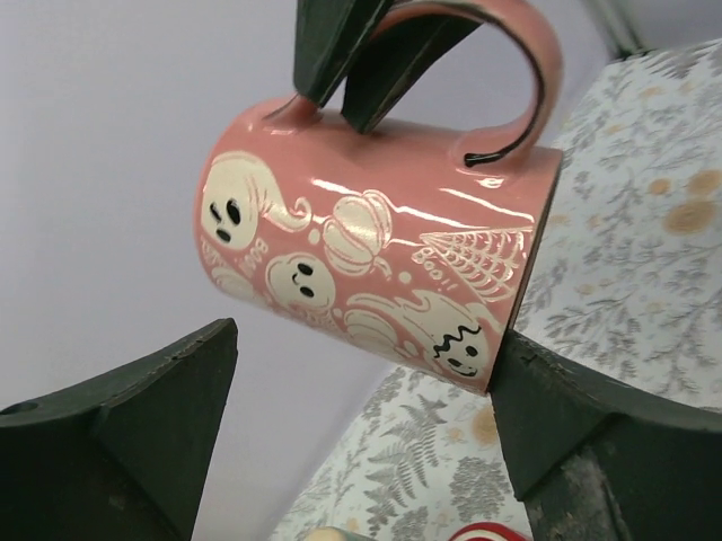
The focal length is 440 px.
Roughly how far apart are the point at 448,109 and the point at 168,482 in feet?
1.784

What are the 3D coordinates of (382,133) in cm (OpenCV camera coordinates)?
(0.6, -4.3, 13.4)

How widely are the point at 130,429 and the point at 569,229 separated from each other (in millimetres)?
502

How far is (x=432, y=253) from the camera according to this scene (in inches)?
4.62

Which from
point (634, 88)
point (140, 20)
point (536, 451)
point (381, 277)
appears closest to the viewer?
point (536, 451)

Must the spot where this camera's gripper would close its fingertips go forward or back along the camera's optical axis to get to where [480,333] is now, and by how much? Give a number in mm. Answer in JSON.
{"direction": "back", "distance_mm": 33}

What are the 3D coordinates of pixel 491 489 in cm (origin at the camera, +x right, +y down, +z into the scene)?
(11.3, 18.8, 38.2)

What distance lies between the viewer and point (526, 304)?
0.475 m

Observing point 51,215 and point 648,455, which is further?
point 51,215

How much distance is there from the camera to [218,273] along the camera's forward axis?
0.151 metres

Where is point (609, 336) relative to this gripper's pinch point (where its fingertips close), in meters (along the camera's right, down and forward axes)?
(0.220, 0.035, 0.235)

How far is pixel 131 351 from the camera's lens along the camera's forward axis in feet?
1.515

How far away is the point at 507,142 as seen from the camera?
0.113 metres

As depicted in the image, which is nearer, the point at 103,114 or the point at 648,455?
the point at 648,455

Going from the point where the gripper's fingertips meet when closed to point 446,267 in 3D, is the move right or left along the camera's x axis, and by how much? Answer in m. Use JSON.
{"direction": "right", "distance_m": 0.024}

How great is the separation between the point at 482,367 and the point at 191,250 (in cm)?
40.9

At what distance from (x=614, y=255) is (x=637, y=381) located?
5.38 inches

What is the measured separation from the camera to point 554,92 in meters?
0.101

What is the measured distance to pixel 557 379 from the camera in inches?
3.65

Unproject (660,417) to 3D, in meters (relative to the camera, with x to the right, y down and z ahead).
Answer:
(0.048, 0.023, 0.071)

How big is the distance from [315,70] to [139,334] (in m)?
0.430

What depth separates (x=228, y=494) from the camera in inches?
21.37

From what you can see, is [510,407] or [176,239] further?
[176,239]

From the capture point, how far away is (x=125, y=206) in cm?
43.1

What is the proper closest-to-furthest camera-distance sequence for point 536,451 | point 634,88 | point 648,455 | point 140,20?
1. point 648,455
2. point 536,451
3. point 140,20
4. point 634,88

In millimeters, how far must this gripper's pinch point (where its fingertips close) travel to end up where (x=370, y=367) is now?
450

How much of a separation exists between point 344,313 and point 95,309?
40.4 centimetres
